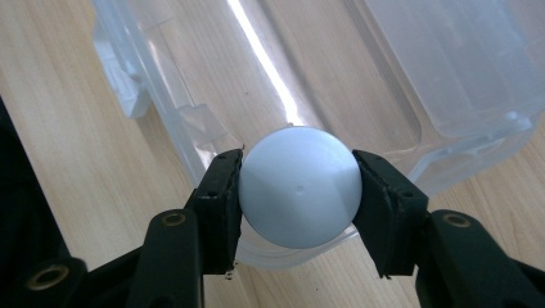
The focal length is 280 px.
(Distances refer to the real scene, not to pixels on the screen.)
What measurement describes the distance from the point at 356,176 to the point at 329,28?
0.21 meters

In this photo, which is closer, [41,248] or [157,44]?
[157,44]

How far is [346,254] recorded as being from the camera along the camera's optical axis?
0.24m

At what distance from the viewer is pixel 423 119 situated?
0.833ft

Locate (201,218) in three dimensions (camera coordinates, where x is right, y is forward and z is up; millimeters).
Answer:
(-18, 72, -17)

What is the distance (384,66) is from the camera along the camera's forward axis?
0.26 metres

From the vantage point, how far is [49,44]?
25.7cm

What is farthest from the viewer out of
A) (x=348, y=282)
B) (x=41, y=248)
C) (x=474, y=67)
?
(x=41, y=248)

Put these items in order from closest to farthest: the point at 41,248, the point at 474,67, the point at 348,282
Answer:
the point at 348,282
the point at 474,67
the point at 41,248

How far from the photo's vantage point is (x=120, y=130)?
251 mm

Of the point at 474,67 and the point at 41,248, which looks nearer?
the point at 474,67

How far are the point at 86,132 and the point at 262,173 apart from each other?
0.23 metres

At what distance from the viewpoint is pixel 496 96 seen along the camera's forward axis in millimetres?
257

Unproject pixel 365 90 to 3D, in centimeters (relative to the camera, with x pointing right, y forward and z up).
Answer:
(8.6, 25.5, 5.8)

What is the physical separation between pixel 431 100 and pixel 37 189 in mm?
399

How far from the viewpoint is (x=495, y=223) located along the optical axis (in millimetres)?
245

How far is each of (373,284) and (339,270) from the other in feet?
0.10

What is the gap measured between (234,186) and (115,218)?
0.21m

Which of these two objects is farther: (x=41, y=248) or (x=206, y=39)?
(x=41, y=248)

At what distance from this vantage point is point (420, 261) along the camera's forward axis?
0.07 metres

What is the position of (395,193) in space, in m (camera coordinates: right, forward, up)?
(0.032, 0.072, -0.010)

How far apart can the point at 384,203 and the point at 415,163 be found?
0.20 metres

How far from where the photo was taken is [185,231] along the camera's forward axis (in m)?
0.06
